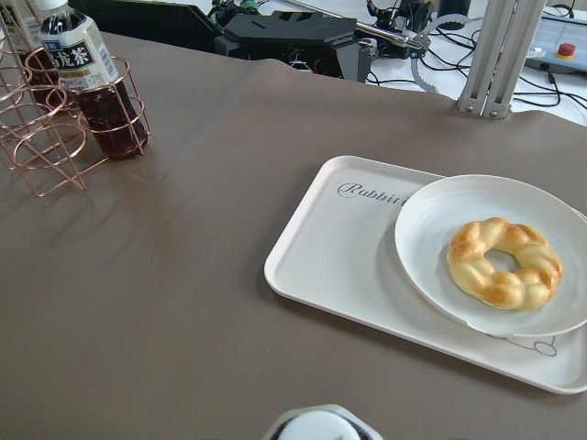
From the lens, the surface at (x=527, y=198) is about 46.6 centimetres away.
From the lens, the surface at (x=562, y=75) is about 85.4 centimetres away.
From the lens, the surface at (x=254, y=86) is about 69.6 centimetres away.
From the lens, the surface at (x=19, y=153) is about 61.0 centimetres away.
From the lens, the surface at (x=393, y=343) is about 38.3 centimetres away.
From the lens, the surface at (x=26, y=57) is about 59.1 centimetres away.
